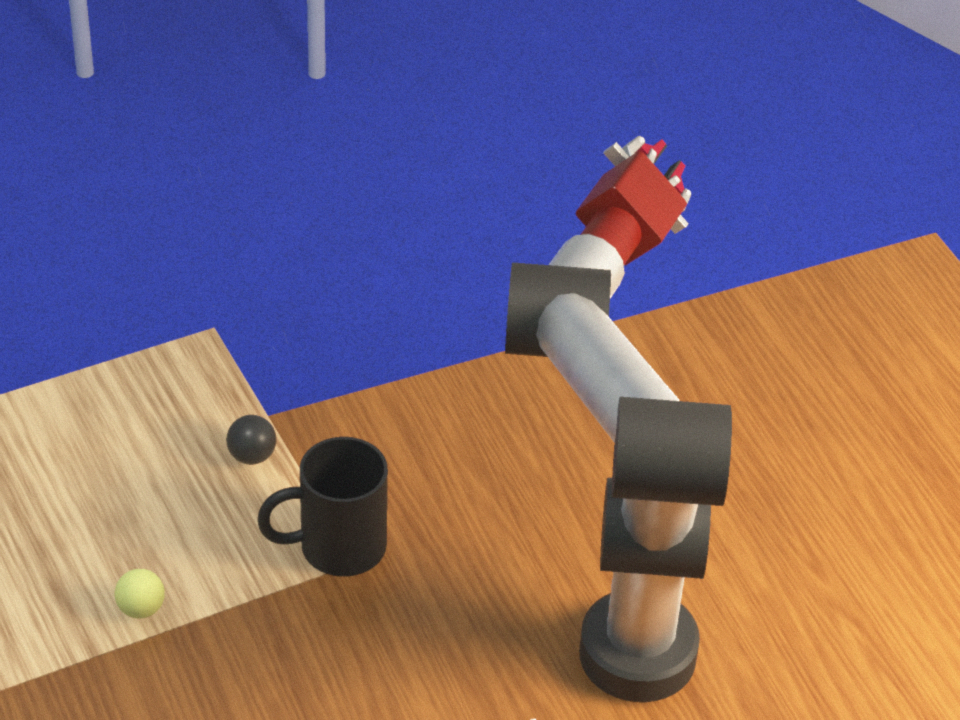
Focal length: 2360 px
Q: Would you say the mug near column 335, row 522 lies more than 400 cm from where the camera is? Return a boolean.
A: false
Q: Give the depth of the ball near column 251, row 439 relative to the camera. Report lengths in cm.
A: 199
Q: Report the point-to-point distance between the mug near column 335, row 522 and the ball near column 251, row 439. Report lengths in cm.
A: 14
